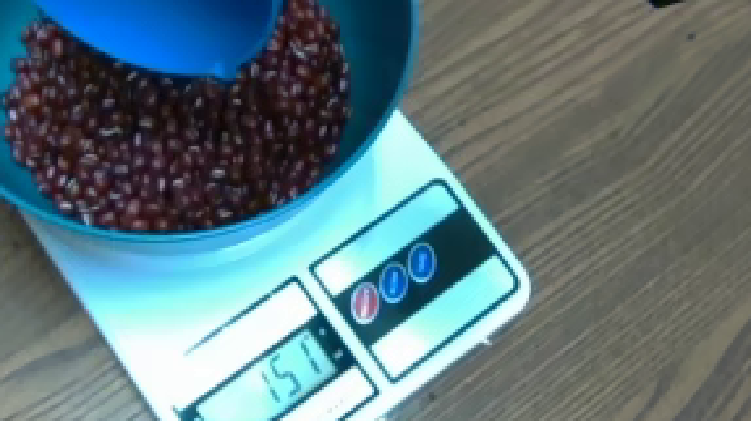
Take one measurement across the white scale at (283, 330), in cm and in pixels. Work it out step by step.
Physical span ≈ 15.1 cm
Edges: (130, 376), (441, 163)
Span in pixels = √((441 - 130)² + (376 - 163)²) = 377 px
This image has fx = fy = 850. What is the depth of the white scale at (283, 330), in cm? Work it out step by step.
Depth = focal length · physical span / span in pixels = 850 · 15.1 / 377 = 34.0 cm
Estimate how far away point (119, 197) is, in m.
0.301
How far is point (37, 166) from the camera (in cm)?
31.1
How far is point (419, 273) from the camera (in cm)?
33.8
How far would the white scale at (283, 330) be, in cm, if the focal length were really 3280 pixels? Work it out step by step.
Depth = focal length · physical span / span in pixels = 3280 · 15.1 / 377 = 131.4 cm
